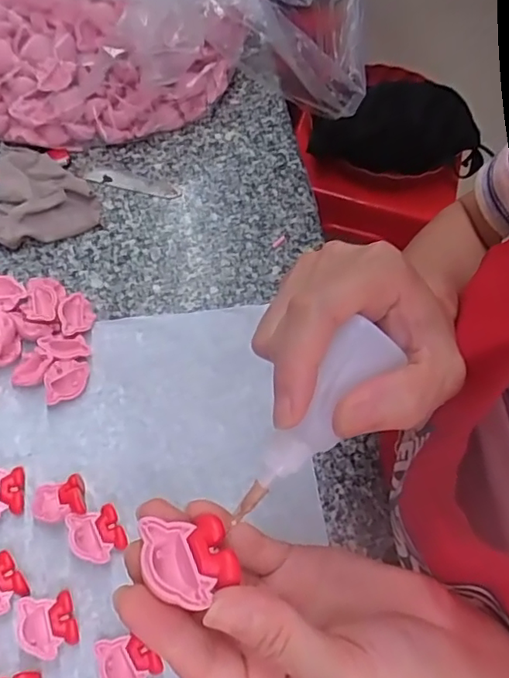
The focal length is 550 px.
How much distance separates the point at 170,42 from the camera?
19.21 inches

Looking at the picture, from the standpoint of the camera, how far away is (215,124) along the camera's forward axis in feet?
1.804

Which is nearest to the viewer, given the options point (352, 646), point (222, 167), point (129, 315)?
point (352, 646)

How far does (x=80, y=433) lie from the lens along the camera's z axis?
401 millimetres

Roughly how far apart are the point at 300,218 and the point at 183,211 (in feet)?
0.353

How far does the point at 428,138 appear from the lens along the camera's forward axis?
82.2cm

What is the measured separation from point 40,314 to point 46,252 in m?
0.072

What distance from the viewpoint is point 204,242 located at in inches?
19.11

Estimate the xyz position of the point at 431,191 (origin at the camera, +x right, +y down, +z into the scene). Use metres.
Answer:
(0.274, -0.229, 0.845)

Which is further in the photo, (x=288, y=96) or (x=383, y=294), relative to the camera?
(x=288, y=96)

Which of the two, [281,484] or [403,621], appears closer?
[403,621]

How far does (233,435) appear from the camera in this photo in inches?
16.05

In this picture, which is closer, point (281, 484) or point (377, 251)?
point (377, 251)

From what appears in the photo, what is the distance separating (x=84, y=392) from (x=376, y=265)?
0.281m

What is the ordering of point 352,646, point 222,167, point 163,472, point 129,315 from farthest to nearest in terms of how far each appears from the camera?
1. point 222,167
2. point 129,315
3. point 163,472
4. point 352,646

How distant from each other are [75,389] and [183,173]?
0.768ft

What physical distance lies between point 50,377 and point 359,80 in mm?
482

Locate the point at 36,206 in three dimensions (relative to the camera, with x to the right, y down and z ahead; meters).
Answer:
(-0.186, -0.113, 0.466)

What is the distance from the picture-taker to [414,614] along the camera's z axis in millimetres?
217

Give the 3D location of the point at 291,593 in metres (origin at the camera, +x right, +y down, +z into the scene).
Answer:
(0.015, 0.106, 0.226)

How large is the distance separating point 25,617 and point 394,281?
301 millimetres

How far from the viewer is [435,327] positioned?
0.213 meters

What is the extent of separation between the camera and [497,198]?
35.1 cm
